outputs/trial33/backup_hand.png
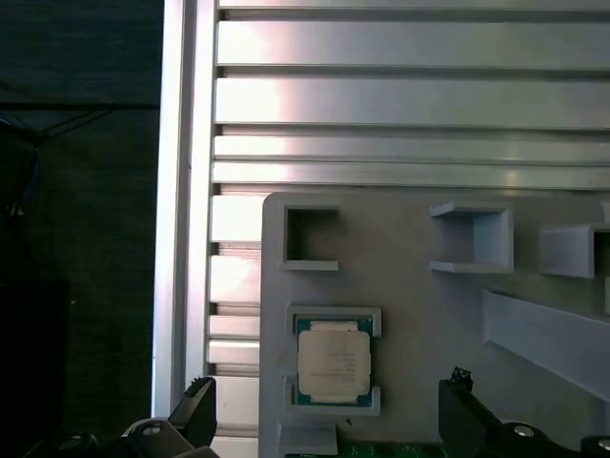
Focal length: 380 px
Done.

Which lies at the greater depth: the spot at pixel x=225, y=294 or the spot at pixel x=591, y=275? spot at pixel x=225, y=294
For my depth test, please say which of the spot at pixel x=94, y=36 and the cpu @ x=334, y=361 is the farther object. spot at pixel x=94, y=36
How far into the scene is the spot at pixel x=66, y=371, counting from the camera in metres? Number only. 1.104
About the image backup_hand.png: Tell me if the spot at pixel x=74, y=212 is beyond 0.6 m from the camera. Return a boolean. True
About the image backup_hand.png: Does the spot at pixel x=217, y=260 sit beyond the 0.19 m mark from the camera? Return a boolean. True
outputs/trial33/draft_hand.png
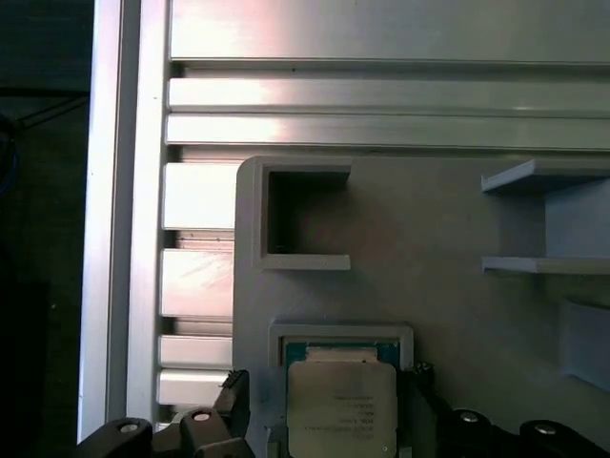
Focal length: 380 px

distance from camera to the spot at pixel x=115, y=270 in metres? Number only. 0.174
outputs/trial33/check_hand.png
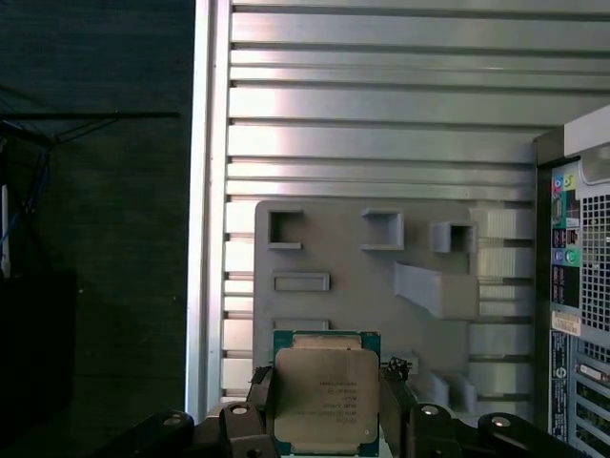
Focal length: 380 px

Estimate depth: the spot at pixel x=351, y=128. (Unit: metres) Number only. 0.391
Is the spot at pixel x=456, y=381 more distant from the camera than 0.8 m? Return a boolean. False
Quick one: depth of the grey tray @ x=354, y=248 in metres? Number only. 0.382
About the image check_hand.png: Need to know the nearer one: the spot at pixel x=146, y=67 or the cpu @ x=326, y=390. cpu @ x=326, y=390
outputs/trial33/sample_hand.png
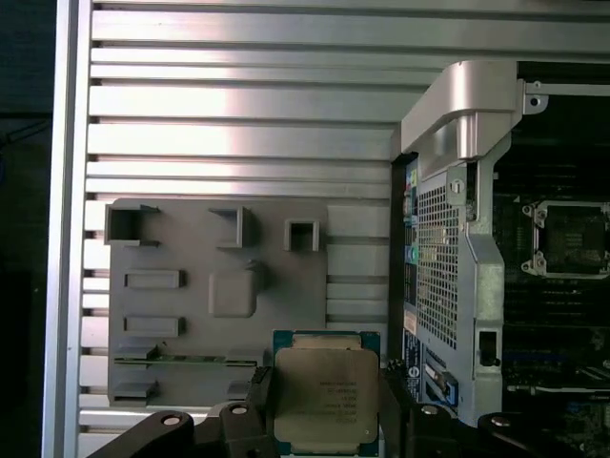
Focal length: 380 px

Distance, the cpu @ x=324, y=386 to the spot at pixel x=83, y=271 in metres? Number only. 0.331
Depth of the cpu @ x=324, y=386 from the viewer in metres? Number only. 0.154
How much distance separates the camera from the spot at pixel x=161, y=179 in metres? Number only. 0.387
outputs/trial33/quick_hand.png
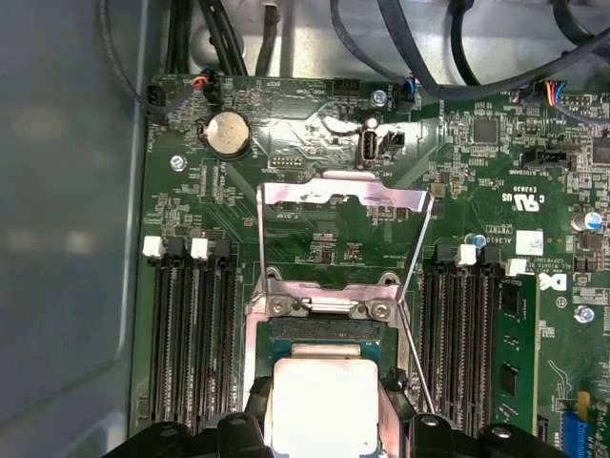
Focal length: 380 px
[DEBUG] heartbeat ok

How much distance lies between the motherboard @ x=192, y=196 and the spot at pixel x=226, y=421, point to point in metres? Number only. 0.107
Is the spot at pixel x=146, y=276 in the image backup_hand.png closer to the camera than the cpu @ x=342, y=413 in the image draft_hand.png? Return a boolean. False
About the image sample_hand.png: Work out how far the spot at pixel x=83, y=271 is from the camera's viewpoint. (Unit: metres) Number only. 0.386
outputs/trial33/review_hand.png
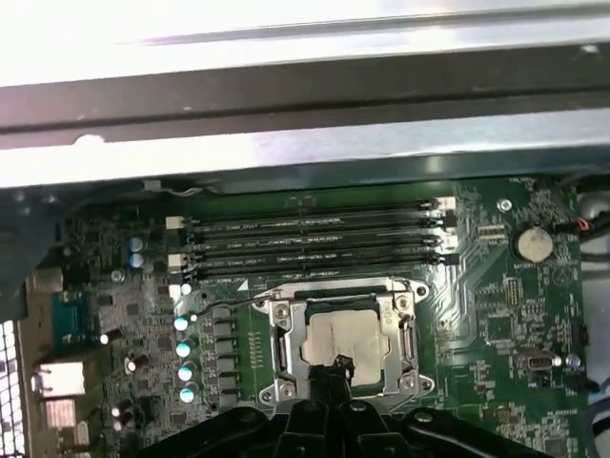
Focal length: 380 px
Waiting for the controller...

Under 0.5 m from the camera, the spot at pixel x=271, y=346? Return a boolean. True
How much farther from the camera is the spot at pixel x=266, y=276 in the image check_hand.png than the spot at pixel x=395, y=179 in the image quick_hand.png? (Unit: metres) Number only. 0.202
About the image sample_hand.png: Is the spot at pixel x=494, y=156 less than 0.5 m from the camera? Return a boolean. True
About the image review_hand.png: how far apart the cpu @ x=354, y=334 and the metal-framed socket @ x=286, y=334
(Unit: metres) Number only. 0.038
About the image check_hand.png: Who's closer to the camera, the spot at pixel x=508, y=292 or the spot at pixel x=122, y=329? spot at pixel x=508, y=292
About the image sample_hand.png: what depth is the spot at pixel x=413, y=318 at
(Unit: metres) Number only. 0.333
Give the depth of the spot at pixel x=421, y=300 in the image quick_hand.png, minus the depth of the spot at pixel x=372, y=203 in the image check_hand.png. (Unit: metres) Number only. -0.214
